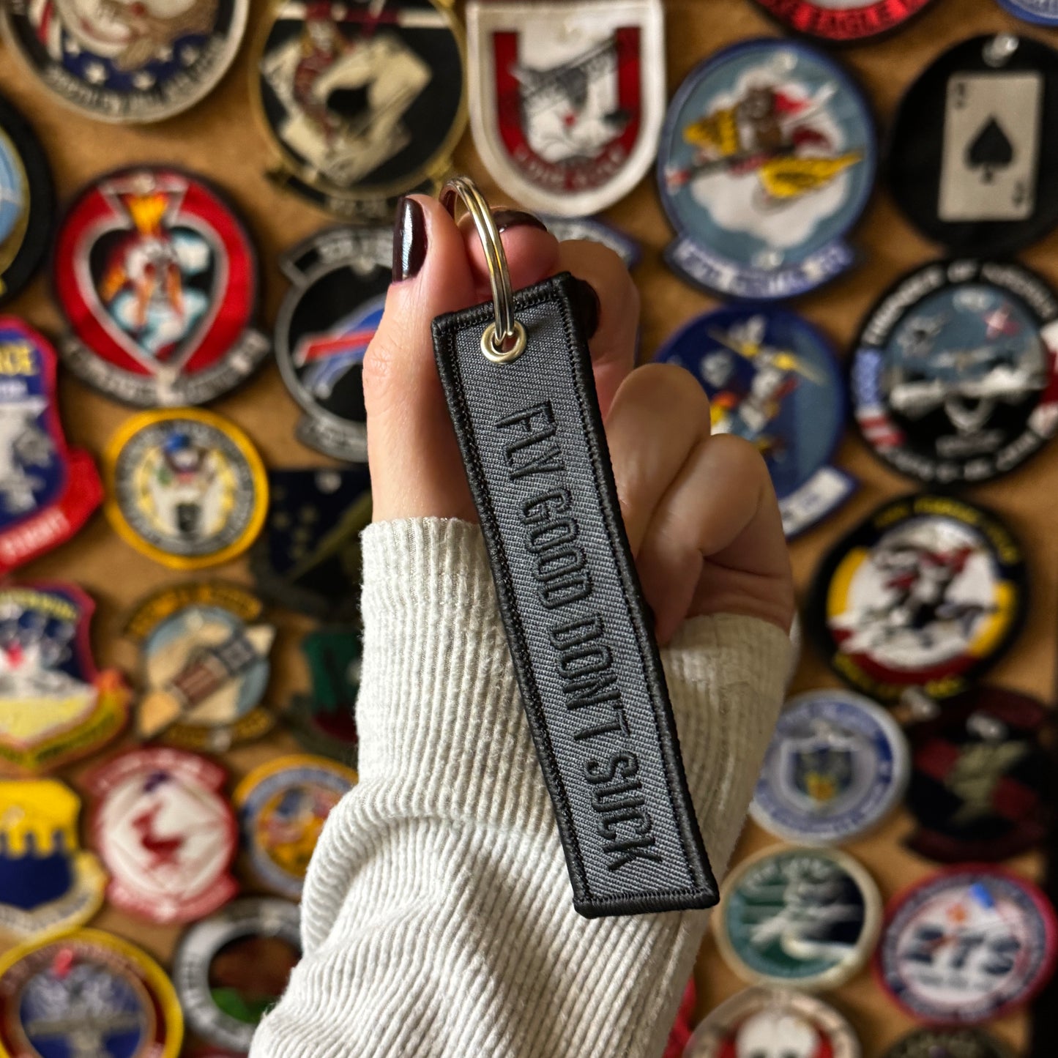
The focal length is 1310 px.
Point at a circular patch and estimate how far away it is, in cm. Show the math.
Location: (766, 169)
Opposite edges: (747, 296), (785, 40)
Span in the image = sqrt((785 - 747)^2 + (296 - 40)^2) = 259 px
Real span: about 9.0 cm
Depth = focal length * real span / span in the image = 1310 * 9.0 / 259 = 45.5 cm
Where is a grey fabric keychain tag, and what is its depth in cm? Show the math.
Location: (572, 603)
Opposite edges: (449, 206), (651, 910)
Span in the image = sqrt((651 - 449)^2 + (910 - 206)^2) = 732 px
Real span: about 15.9 cm
Depth = focal length * real span / span in the image = 1310 * 15.9 / 732 = 28.5 cm
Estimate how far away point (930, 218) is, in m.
0.459
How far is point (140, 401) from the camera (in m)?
0.476
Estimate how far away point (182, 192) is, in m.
0.459
